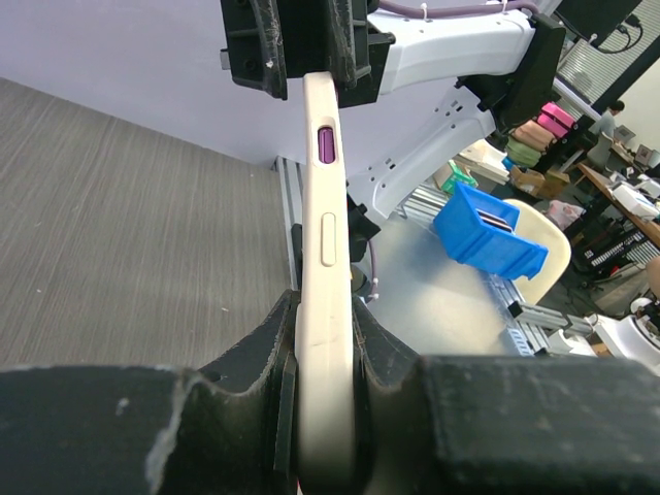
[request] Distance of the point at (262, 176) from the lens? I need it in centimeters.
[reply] Roughly 75.1 centimeters.
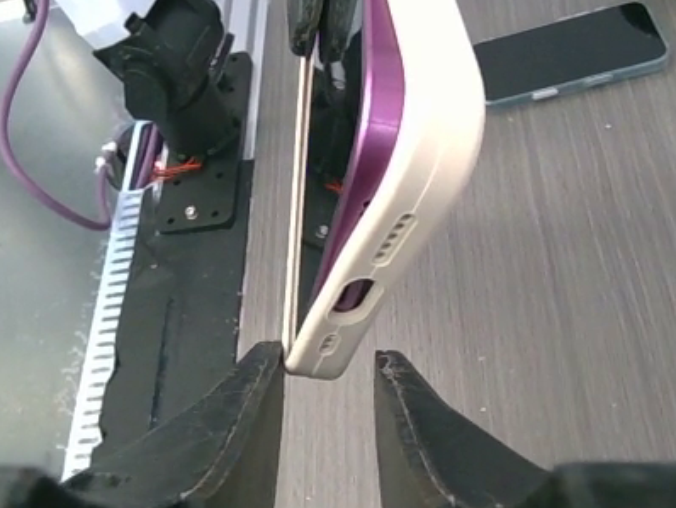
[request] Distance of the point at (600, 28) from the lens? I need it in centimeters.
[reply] Roughly 54.8 centimeters.
